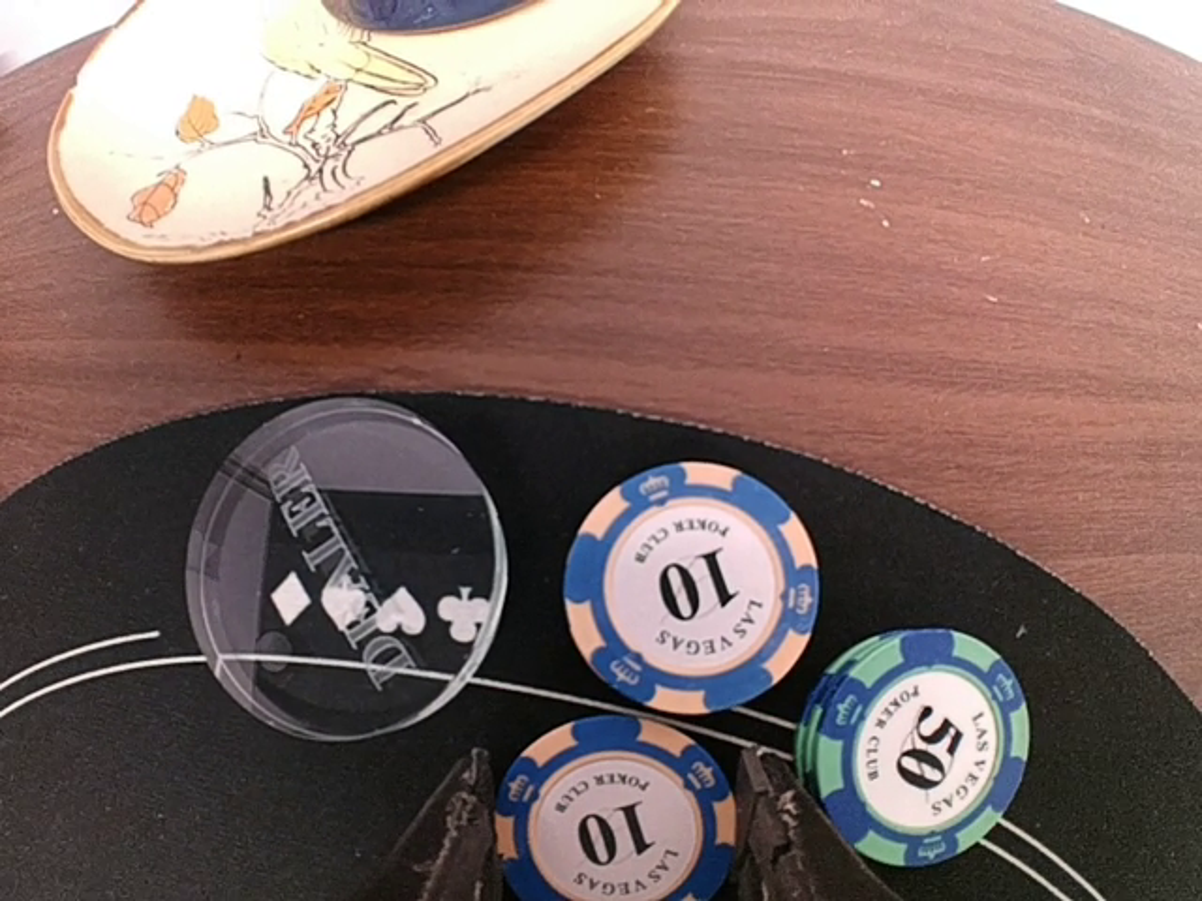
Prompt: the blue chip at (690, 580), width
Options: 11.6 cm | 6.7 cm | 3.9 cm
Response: 3.9 cm

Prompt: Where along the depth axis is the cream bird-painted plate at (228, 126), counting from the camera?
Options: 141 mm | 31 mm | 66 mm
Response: 141 mm

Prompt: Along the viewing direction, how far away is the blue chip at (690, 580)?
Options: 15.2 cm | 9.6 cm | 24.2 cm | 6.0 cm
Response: 9.6 cm

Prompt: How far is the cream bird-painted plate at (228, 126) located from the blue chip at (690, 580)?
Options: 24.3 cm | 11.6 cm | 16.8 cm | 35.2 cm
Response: 16.8 cm

